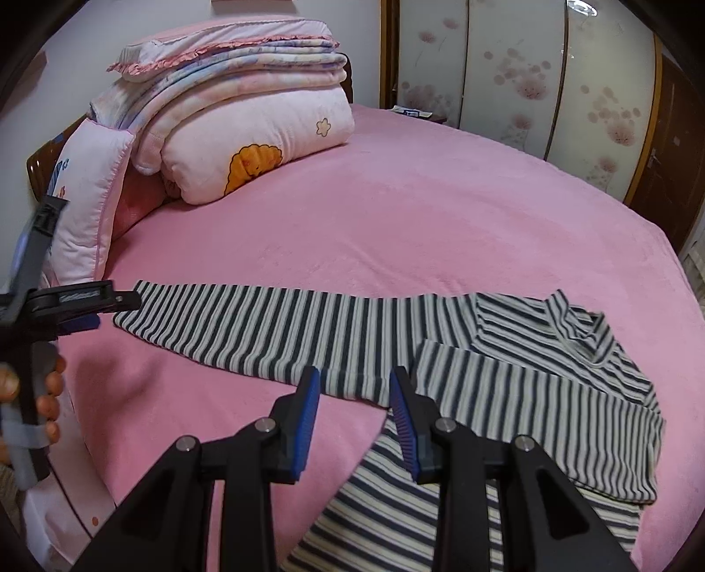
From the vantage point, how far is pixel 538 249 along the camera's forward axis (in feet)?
1.463

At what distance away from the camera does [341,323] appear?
1.081 ft

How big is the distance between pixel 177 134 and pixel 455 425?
67.4 centimetres

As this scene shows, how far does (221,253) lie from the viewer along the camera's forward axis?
1.411ft

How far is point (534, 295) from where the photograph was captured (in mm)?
361

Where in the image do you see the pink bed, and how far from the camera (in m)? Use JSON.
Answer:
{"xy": [419, 220], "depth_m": 0.492}

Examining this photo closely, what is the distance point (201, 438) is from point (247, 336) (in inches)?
5.43

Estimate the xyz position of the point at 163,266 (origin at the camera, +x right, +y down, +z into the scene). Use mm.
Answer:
(-358, -70, 414)

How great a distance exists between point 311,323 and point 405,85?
2.299m

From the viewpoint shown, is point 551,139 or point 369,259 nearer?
point 369,259

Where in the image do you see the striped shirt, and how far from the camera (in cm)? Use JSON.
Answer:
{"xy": [507, 396], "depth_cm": 25.2}

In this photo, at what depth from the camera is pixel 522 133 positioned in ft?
4.452

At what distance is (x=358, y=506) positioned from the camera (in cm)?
18.9

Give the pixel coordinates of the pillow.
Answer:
(84,198)

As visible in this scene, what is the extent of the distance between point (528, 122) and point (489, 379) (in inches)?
78.59

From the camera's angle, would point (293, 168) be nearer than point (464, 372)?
No

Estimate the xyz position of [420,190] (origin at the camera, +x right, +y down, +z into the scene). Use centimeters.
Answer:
(15.6, -26.6, 58.6)

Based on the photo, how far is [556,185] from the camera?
74.3cm

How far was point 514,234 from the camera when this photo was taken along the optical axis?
1.563 feet
